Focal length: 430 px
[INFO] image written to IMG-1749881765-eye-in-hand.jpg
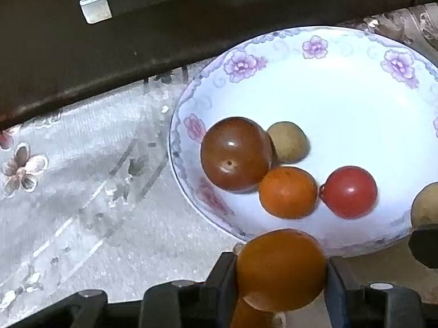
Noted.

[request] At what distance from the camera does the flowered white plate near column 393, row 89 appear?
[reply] 28.7 cm
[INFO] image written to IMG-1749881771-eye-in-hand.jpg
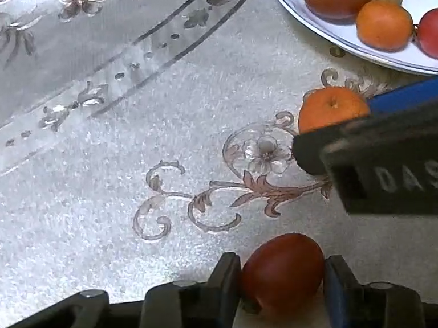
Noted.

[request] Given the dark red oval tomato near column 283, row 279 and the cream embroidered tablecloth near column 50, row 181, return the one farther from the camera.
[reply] the cream embroidered tablecloth
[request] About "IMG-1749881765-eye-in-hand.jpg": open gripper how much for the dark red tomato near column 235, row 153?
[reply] 4.1 cm
